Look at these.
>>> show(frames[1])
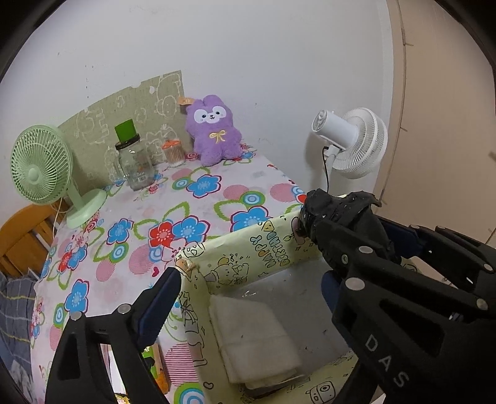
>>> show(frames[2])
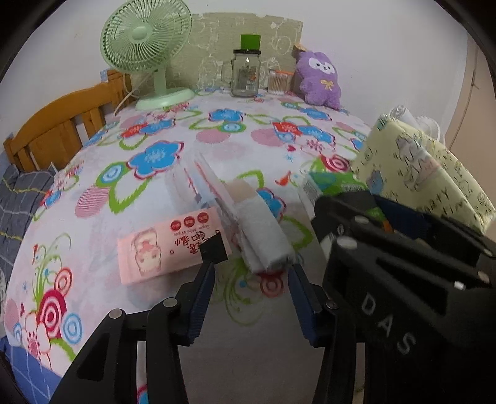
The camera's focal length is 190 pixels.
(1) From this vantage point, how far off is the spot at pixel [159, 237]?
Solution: 12.6 centimeters.
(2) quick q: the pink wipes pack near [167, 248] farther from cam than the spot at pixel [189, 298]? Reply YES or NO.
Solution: YES.
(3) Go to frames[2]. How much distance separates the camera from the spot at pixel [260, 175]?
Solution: 21.3 centimeters.
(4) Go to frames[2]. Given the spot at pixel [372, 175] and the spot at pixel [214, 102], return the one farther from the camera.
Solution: The spot at pixel [214, 102].
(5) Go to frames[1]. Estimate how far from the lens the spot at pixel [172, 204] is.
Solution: 38.1 centimeters.
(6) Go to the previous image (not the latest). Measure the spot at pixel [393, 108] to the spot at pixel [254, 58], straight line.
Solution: 81.4 centimeters.
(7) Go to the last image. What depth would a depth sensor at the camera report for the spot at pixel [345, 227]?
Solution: 8.4 centimeters.
